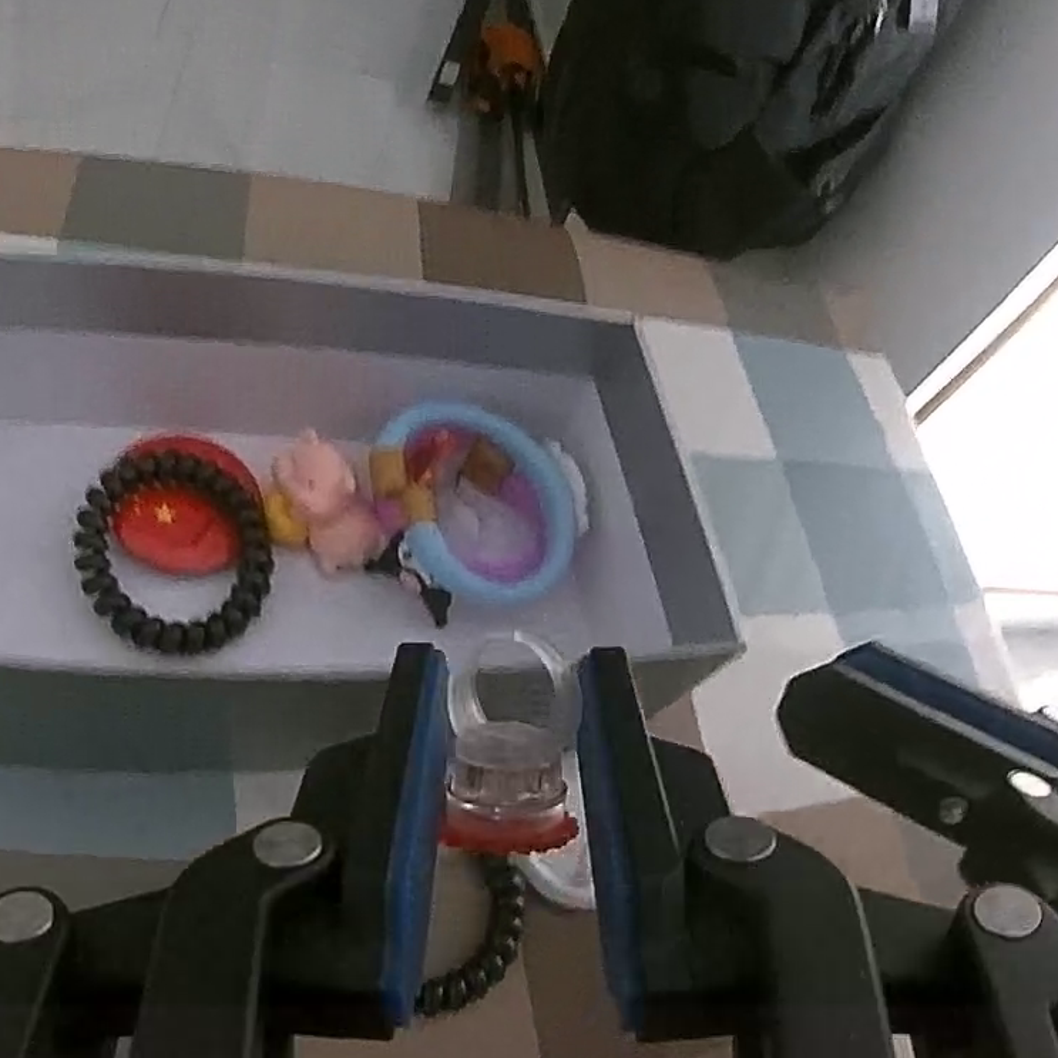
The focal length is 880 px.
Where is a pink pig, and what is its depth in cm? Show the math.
Position in the image: (312, 470)
Endpoints: (295, 440), (363, 567)
Size in pixels = √((363 - 295)² + (567 - 440)²) = 144 px
True size ≈ 3.7 cm
Distance from the camera = focal length · true size / size in pixels = 880 · 3.7 / 144 = 22.6 cm
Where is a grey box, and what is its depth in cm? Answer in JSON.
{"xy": [27, 368], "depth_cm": 19.7}
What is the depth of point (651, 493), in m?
0.217
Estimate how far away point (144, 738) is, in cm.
15.9
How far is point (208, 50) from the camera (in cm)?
104.7
